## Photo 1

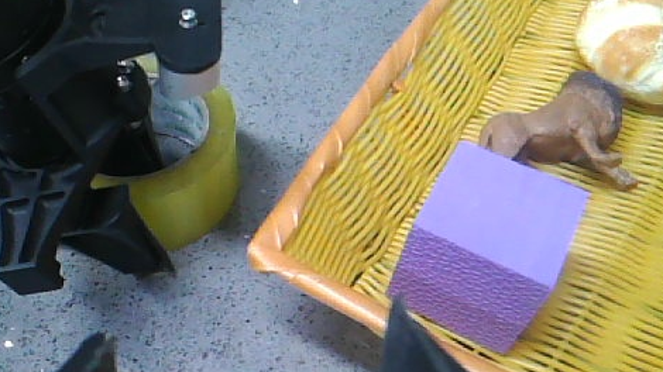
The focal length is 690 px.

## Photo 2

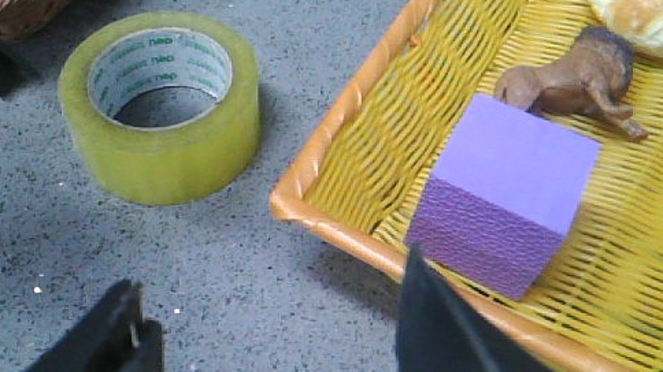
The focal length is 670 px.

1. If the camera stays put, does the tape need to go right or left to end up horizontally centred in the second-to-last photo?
right
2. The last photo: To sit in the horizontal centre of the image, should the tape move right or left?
right
